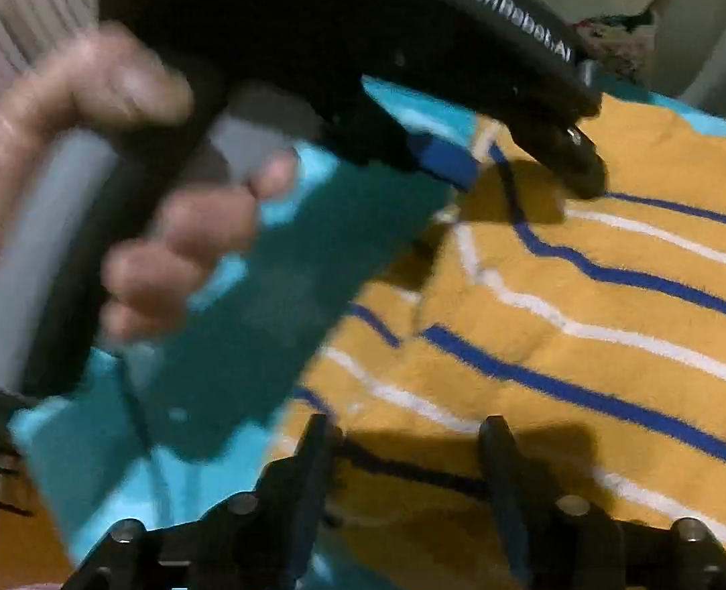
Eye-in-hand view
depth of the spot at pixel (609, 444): 3.8 inches.
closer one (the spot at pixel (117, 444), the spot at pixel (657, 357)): The spot at pixel (657, 357).
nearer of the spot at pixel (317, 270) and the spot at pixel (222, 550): The spot at pixel (222, 550).
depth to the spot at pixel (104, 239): 3.4 inches.
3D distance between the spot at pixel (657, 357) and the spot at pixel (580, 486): 1.8 inches.
